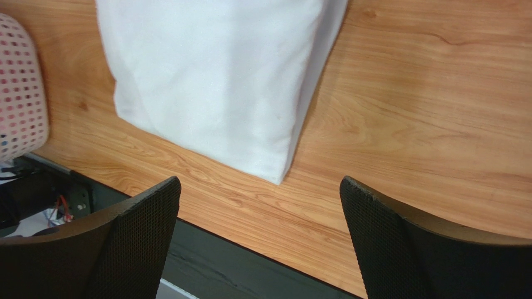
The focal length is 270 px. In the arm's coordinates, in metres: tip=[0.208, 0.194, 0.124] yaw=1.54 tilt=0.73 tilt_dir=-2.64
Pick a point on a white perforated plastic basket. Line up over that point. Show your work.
White perforated plastic basket: at (23, 103)
Spot straight below the gripper: (313, 137)
Error right in the picture: about -0.388 m
Error up in the picture: about 0.023 m
Picture right, in the arm's axes = (cos(yaw), sin(yaw)) = (cos(1.54), sin(1.54)) = (0.031, 1.000)
Picture up, in the arm's axes = (-sin(yaw), cos(yaw)) = (-1.000, 0.031)
Move = error right * picture right + error up * picture up = -0.388 * (0.031, 1.000) + 0.023 * (-1.000, 0.031) = (-0.035, -0.387) m
New position = tip + move = (0.208, 0.194) + (-0.035, -0.387) = (0.173, -0.193) m
Length of the move = sqrt((-0.035)^2 + (-0.387)^2) = 0.389 m
Lined up before moving (within 0.02 m)? 0.389 >= 0.02, so no
